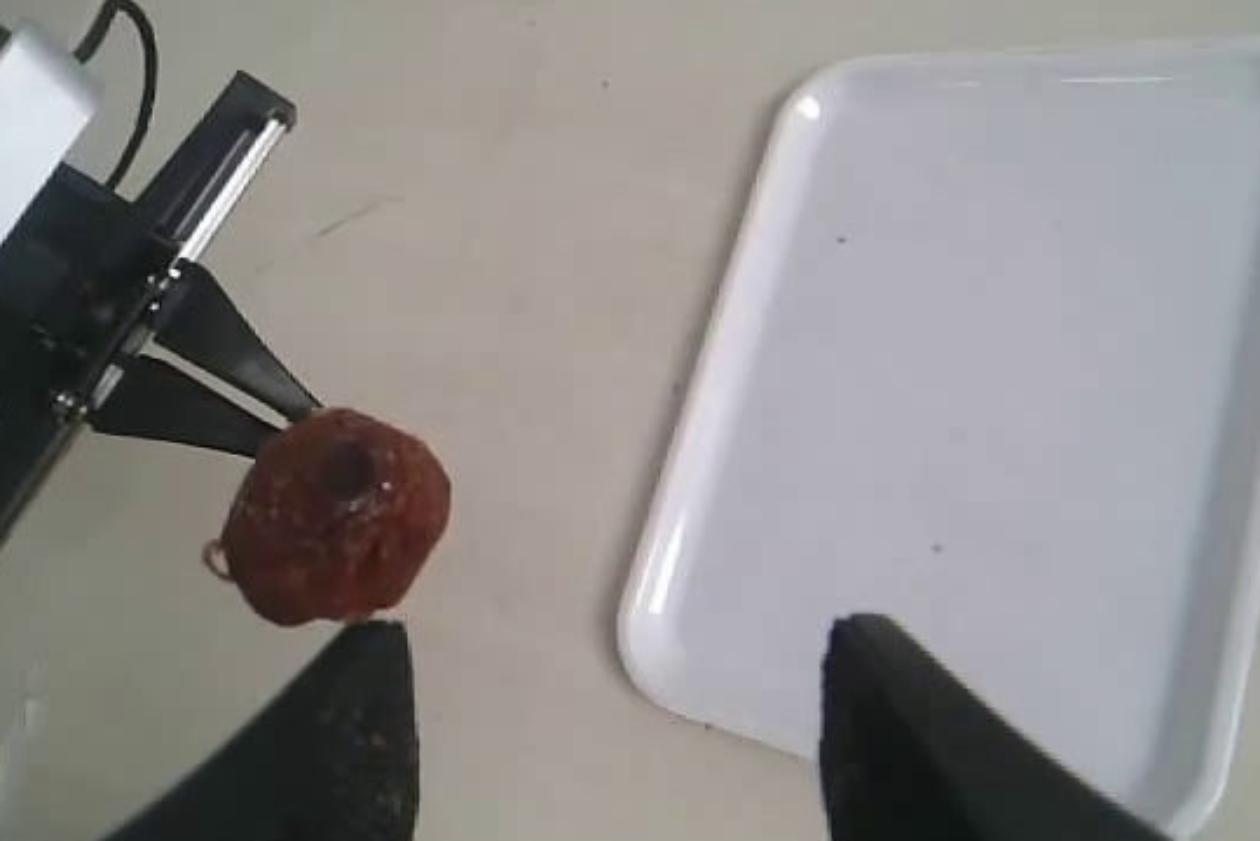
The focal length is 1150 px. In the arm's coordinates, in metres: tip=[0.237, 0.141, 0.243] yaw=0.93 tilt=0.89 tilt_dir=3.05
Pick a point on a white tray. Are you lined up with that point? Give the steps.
White tray: pixel (994, 392)
Spot straight below the gripper: (1092, 793)
Gap right in the picture ≈ -0.016 m
Gap up in the picture ≈ 0.127 m
Picture right, in the arm's axes = (cos(yaw), sin(yaw)) = (cos(0.93), sin(0.93)) = (0.598, 0.802)
Picture up, in the arm's axes = (-sin(yaw), cos(yaw)) = (-0.802, 0.598)
Move = gap right × picture right + gap up × picture up = -0.016 × (0.598, 0.802) + 0.127 × (-0.802, 0.598) = (-0.111, 0.063) m
Goal = tip + move = (0.237, 0.141) + (-0.111, 0.063) = (0.126, 0.204) m
Length of the move = √((-0.111)² + 0.063²) = 0.128 m
Lined up (within 0.02 m)? 0.128 ≥ 0.02, so no
